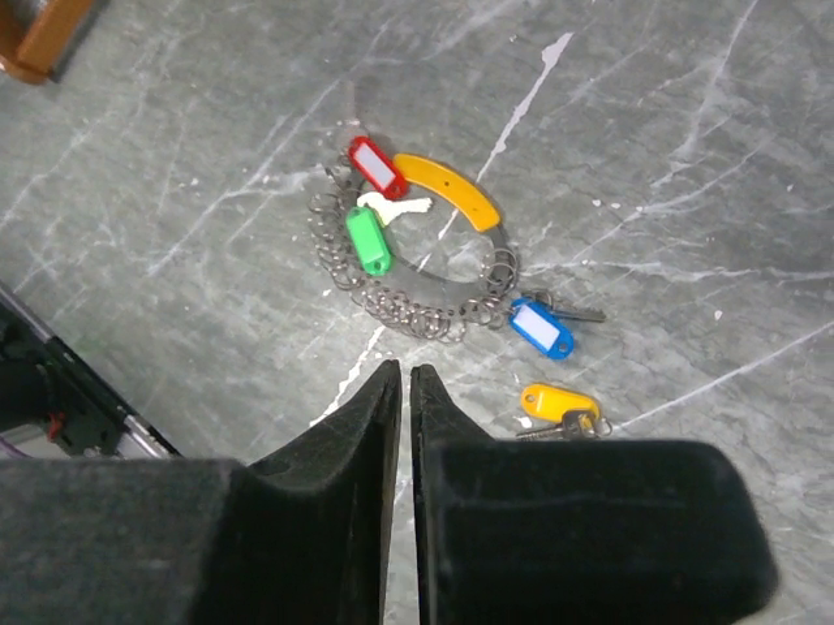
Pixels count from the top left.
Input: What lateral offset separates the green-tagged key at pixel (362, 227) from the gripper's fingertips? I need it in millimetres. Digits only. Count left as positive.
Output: 41
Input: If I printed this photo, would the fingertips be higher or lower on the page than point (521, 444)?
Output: higher
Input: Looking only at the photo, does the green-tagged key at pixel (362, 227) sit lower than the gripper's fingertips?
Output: no
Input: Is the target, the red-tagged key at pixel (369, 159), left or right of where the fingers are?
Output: left
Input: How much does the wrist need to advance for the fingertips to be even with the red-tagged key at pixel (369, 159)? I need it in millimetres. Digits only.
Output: 209
